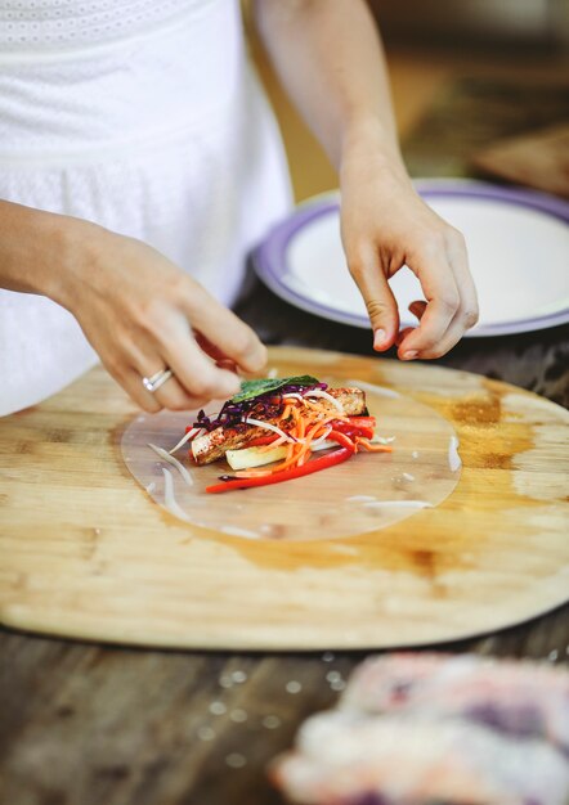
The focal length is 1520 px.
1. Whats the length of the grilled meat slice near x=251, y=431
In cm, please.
Approximately 11.9 cm
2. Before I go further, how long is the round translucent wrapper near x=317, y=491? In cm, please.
Approximately 20.2 cm
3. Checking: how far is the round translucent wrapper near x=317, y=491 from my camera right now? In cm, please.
Approximately 96.1 cm
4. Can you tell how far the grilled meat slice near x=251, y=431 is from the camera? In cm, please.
Approximately 100.3 cm
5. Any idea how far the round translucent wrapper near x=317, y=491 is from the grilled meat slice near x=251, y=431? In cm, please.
Approximately 7.0 cm
